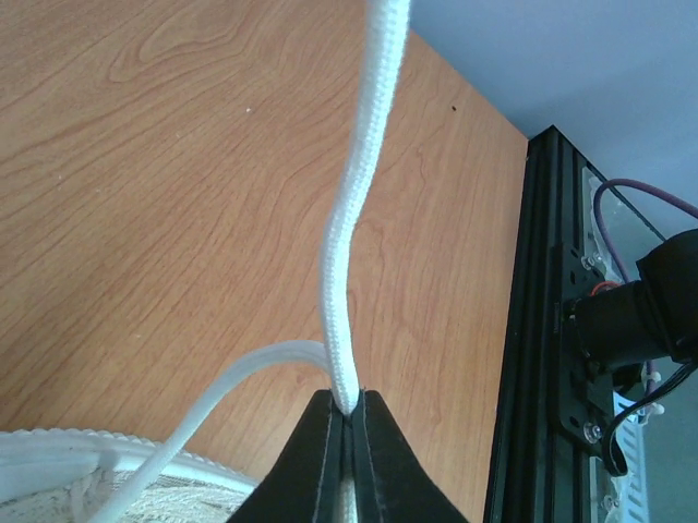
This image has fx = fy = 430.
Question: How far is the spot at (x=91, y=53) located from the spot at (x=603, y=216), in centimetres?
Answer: The distance separating the spot at (x=91, y=53) and the spot at (x=603, y=216) is roughly 54.5 cm.

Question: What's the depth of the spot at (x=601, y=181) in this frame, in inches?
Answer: The spot at (x=601, y=181) lies at roughly 22.8 in from the camera.

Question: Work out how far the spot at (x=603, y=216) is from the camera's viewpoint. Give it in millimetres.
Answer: Along the camera's viewing axis, the spot at (x=603, y=216) is 521 mm out.

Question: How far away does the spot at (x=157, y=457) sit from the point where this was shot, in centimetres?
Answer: From the viewpoint of this photo, the spot at (x=157, y=457) is 13.8 cm away.

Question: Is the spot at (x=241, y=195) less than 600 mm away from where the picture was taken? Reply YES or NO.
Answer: YES

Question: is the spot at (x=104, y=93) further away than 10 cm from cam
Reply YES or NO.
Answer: YES

